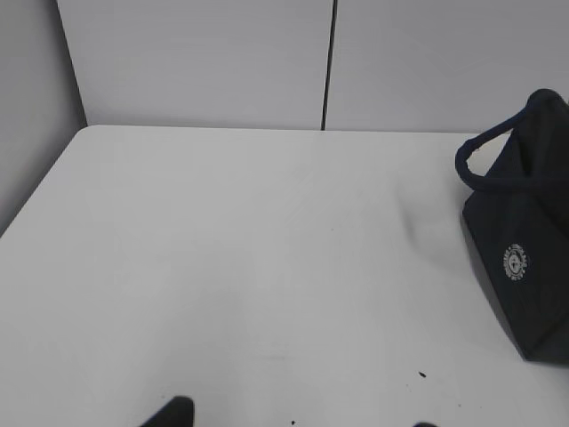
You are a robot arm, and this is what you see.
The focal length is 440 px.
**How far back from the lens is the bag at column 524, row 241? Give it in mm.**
around 384 millimeters

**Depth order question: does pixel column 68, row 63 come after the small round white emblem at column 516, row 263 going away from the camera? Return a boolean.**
true

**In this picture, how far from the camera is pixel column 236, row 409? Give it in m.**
around 0.36 meters

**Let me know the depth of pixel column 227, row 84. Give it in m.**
around 0.68 meters

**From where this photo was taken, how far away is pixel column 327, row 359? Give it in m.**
around 0.39 meters

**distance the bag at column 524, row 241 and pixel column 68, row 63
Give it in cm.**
around 68 centimeters

